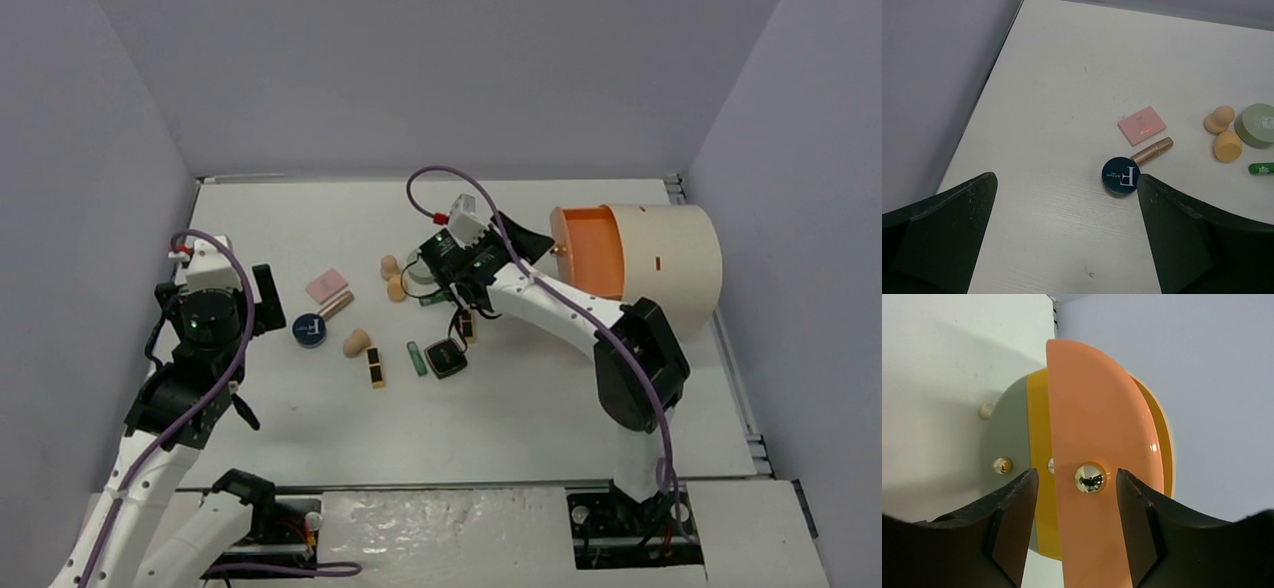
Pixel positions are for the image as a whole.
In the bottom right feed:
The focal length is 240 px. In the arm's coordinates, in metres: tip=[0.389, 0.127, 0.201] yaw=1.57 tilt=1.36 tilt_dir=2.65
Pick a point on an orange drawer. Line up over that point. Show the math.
Orange drawer: pixel (1096, 416)
Where the gripper would land: (891, 478)
Offset right in the picture ≈ 0.012 m
Offset up in the picture ≈ 0.038 m
Picture right, in the arm's axes = (cos(yaw), sin(yaw)) = (cos(1.57), sin(1.57)) = (0.001, 1.000)
Picture up, in the arm's axes = (-sin(yaw), cos(yaw)) = (-1.000, 0.001)
Move = offset right * picture right + offset up * picture up = 0.012 * (0.001, 1.000) + 0.038 * (-1.000, 0.001) = (-0.038, 0.012) m
New position = tip + move = (0.389, 0.127) + (-0.038, 0.012) = (0.351, 0.139) m
Length of the move = sqrt((-0.038)^2 + 0.012^2) = 0.040 m
Lined up before moving (within 0.02 m)? 0.040 >= 0.02, so no
